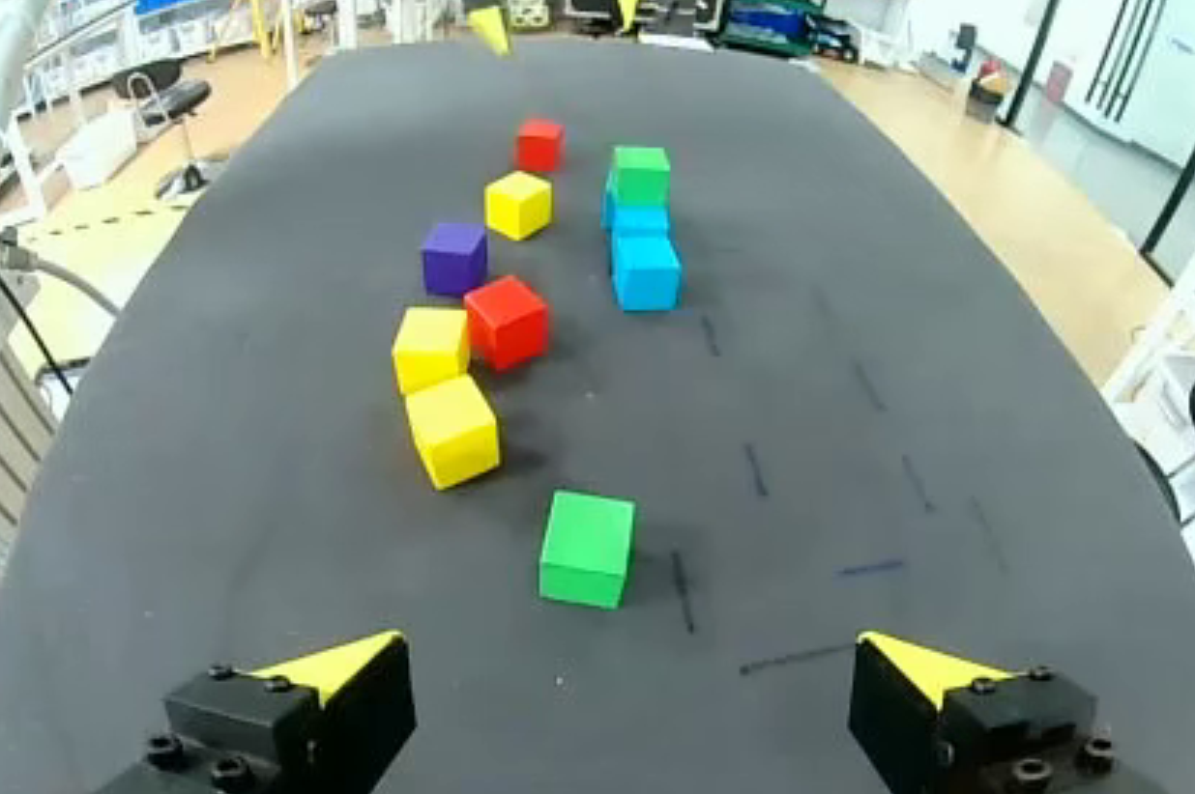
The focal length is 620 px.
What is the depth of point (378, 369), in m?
0.29
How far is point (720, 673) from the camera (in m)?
0.21
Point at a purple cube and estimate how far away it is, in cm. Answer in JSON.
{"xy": [456, 244], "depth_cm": 30.9}
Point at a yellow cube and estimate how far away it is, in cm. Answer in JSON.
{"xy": [451, 418], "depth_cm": 23.4}
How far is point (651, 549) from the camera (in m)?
0.24
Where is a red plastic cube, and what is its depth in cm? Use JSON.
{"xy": [509, 320], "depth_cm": 27.7}
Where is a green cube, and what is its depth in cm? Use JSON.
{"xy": [587, 534], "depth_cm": 21.0}
